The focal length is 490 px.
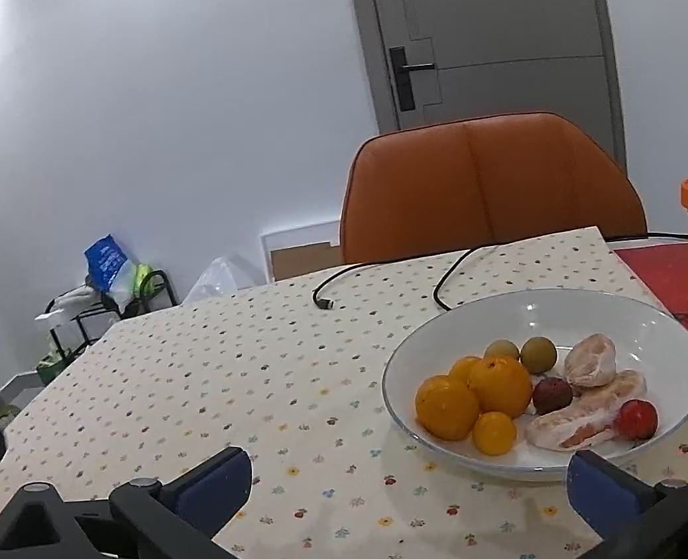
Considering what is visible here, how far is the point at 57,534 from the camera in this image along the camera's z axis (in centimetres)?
6.5

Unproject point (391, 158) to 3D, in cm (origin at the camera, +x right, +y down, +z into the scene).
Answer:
(6.6, -17.7, 70.5)

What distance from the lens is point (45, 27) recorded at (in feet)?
5.524

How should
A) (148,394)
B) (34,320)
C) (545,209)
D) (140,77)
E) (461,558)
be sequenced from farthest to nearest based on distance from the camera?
(34,320), (140,77), (545,209), (148,394), (461,558)

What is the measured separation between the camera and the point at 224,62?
5.449 feet

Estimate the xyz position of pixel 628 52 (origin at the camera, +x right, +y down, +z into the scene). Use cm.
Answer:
(88.2, -77.1, 129.2)

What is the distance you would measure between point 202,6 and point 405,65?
2.609ft

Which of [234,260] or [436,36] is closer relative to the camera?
[436,36]

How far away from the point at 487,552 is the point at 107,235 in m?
2.045

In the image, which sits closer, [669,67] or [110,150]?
[669,67]

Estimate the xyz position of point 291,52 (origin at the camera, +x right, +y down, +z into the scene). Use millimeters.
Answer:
(-203, -802, 1618)

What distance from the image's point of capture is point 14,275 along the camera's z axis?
2.140 m

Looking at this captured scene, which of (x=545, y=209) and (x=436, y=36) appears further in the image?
(x=436, y=36)

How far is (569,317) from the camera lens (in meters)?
0.343

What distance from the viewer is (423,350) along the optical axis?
337 millimetres

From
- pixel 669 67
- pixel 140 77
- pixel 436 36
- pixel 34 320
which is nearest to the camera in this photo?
pixel 669 67

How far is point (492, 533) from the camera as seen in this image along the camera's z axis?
0.691 feet

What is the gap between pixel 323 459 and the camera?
0.298 m

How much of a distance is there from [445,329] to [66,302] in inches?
77.75

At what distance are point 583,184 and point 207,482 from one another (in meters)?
0.716

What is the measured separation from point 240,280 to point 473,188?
1199mm

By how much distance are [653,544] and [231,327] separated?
1.700ft

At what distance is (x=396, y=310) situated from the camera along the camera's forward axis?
1.574ft
